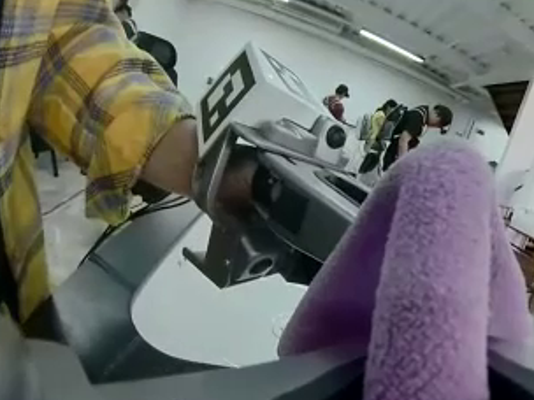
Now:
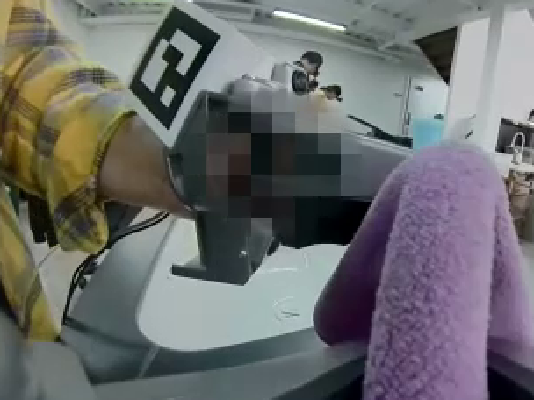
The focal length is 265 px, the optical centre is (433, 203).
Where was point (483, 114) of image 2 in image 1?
out of view
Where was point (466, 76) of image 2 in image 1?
[528, 130]
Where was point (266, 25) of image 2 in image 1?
[351, 41]
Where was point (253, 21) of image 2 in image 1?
[341, 35]
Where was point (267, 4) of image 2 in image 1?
[356, 22]
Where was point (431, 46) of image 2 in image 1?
[500, 94]
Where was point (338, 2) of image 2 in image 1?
[421, 35]
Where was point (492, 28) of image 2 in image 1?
out of view
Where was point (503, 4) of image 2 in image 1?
out of view
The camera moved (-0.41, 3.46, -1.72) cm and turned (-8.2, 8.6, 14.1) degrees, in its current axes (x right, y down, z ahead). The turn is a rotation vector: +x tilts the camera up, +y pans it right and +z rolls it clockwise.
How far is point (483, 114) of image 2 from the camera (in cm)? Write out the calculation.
Same point in image 1: out of view, so can't triangulate
Estimated depth ≈ 314.8 cm
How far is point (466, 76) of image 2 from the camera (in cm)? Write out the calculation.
Same point in image 1: (528, 130)
Lens distortion: too large to triangulate
Estimated depth ≈ 385.9 cm
